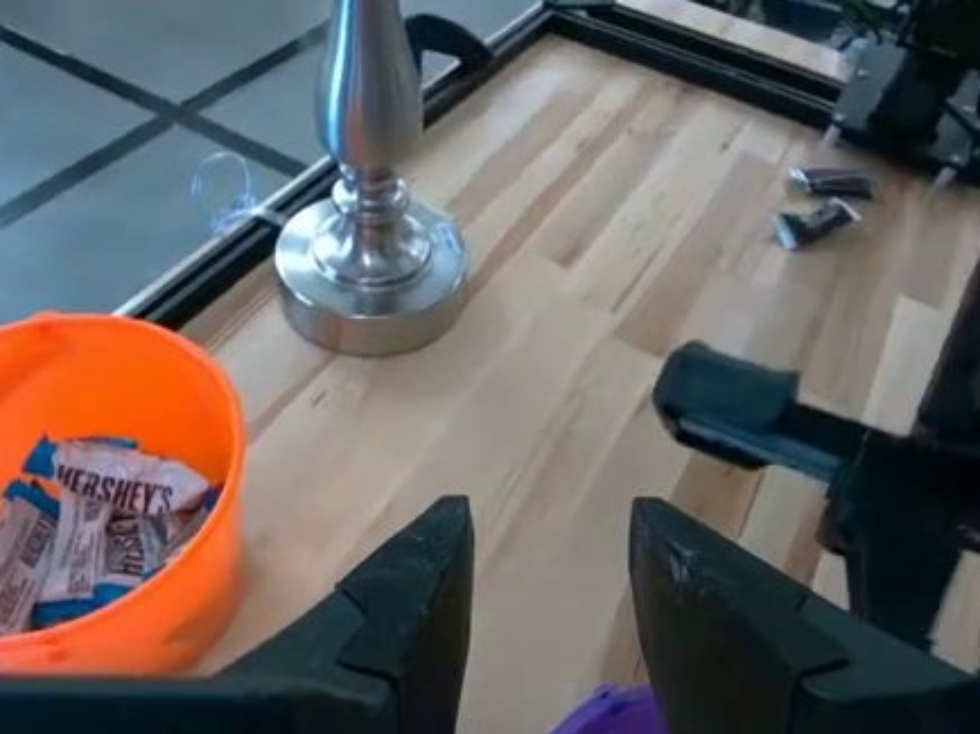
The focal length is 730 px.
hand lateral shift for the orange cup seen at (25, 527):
Left 220 millimetres
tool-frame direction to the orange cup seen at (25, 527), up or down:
Down
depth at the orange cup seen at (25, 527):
326 millimetres
